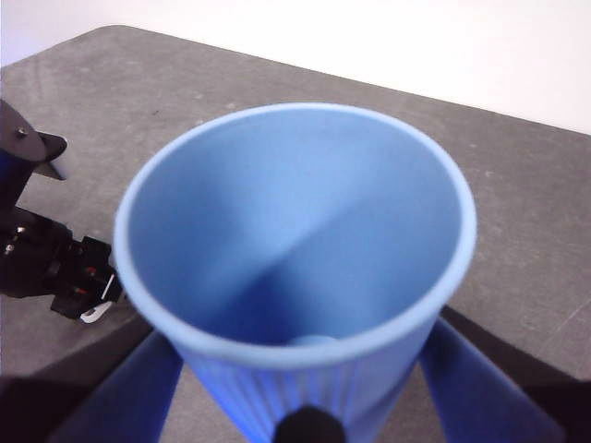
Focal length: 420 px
Query: What's the range from the camera to the cup at (295, 268), in mm? Return JSON.
Result: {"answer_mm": 144}
Query: Farther one, point (495, 89) or point (327, 353)? Return JSON.
Result: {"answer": "point (495, 89)"}
Query: Camera-to-point (10, 287) range, in mm? Return JSON.
Result: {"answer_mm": 319}
Query: Is point (411, 59) less than 400mm away from where the picture was taken? Return JSON.
Result: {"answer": false}
Query: Please report the distance between the lens and point (575, 17). In mm, please. Return JSON.
Result: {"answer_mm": 580}
